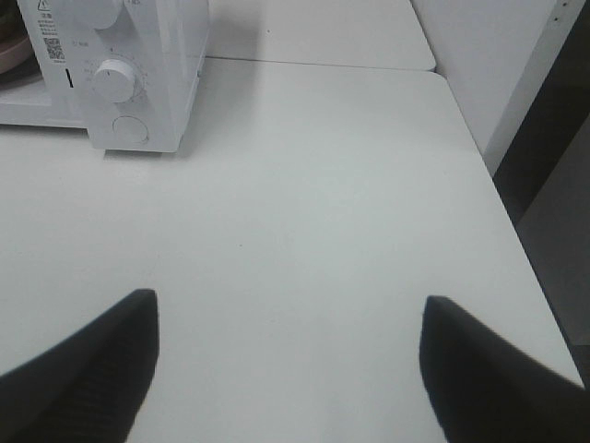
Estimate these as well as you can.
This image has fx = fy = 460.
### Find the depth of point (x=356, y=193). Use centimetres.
about 49.8 centimeters

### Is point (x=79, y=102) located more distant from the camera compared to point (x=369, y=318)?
yes

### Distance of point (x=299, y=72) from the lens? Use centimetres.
about 65.9 centimeters

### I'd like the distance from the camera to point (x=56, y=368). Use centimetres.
about 7.6 centimeters

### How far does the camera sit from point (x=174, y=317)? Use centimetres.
about 38.1 centimeters

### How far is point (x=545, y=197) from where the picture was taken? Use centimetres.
about 117.4 centimeters

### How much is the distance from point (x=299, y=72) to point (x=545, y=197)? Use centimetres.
about 82.7 centimeters

